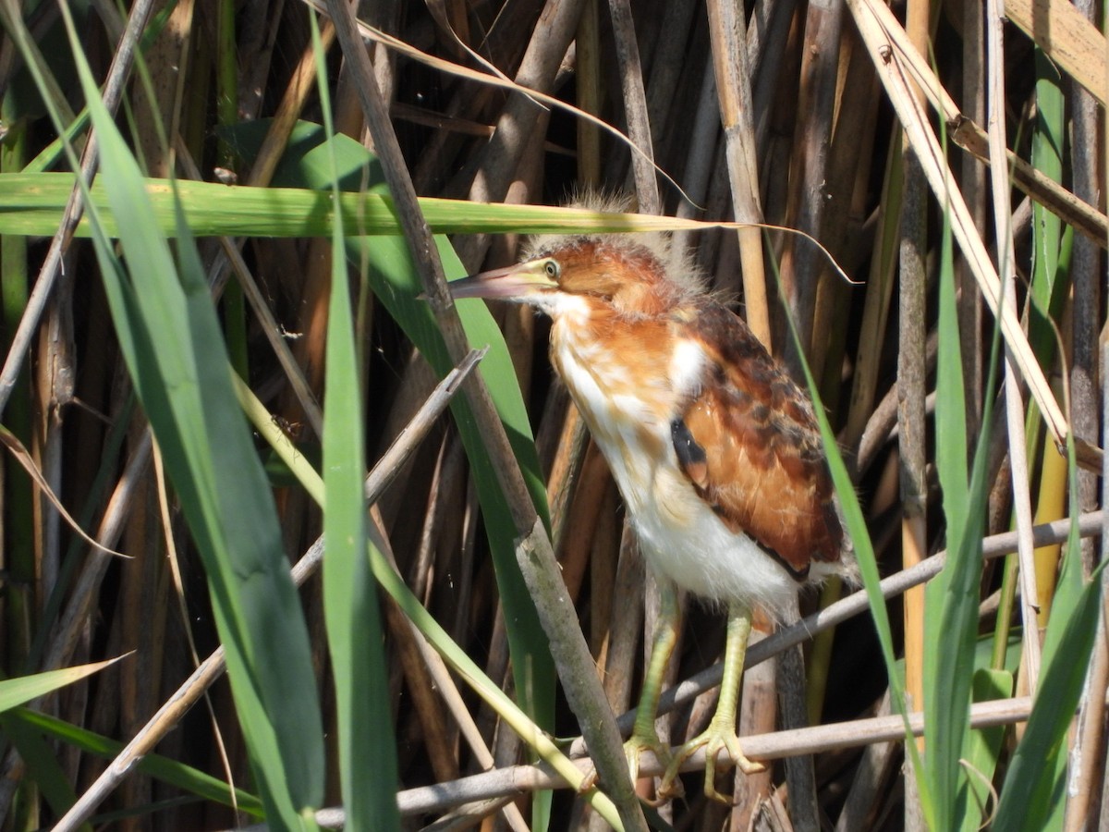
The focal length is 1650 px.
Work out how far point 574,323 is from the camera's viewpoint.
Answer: Estimated at 66.5 cm.
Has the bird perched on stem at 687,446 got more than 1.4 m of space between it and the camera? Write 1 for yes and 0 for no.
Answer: 0
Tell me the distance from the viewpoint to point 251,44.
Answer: The camera is 65.9 cm from point 251,44.
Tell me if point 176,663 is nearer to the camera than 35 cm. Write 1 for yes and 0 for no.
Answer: 0
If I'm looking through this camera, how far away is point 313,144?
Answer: It's about 61.6 cm away.
